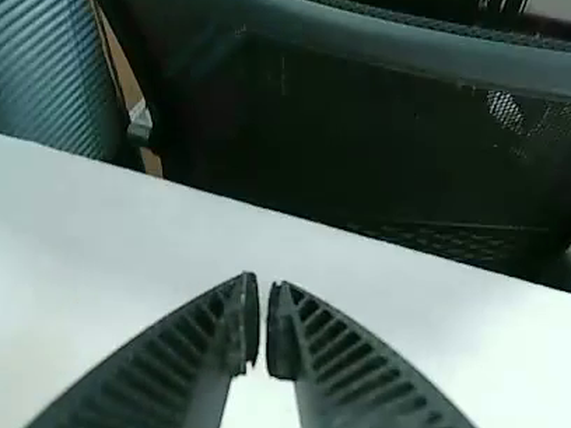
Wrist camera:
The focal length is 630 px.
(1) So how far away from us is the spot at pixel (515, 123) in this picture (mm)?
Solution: 431 mm.
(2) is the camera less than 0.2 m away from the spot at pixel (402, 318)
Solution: No.
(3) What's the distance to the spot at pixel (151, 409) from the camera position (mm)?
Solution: 96 mm.
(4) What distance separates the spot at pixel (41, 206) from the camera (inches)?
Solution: 18.7 in.
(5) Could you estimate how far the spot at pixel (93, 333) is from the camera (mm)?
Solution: 404 mm.
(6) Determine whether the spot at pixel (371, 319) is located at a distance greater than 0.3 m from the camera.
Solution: Yes.
